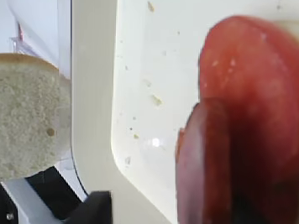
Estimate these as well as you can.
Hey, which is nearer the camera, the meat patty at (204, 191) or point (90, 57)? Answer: meat patty at (204, 191)
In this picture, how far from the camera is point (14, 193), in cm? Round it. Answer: 42
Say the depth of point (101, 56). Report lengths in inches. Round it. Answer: 10
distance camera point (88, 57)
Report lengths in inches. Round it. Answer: 10
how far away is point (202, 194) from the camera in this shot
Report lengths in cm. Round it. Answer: 10
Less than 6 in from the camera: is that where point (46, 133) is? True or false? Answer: False.
